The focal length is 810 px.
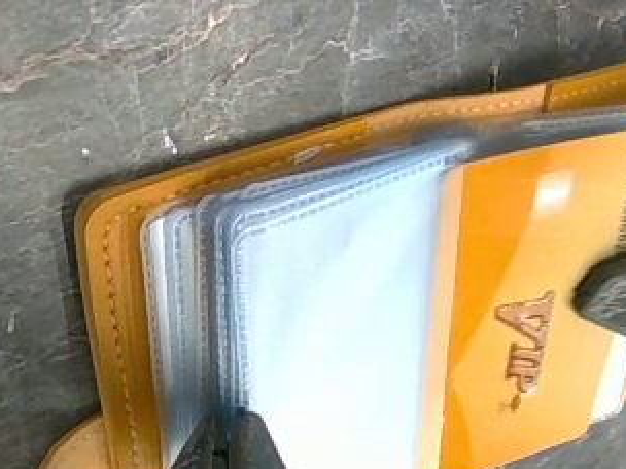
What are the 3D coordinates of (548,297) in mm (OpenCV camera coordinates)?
(52, 14, 184)

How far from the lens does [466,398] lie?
7.25 inches

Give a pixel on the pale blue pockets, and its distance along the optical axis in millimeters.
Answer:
[318,317], 148 millimeters

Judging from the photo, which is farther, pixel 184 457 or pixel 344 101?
pixel 344 101

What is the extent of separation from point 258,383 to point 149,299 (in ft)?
0.088

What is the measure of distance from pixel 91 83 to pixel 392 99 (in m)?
0.063

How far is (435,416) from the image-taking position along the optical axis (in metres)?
0.181

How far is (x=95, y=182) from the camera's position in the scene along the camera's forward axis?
122 millimetres

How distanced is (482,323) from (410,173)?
0.045 meters

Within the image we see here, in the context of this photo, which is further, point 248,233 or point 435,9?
point 435,9

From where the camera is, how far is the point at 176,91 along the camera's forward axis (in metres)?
0.126

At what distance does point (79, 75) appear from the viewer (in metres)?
0.115

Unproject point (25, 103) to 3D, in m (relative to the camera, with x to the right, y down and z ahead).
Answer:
(-0.040, -0.018, 0.111)

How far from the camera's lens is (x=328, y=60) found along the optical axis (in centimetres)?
14.4

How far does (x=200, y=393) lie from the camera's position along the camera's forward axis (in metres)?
0.142

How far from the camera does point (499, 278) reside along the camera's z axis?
174 mm

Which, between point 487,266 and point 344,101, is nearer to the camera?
point 344,101

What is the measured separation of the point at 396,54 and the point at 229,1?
0.130ft
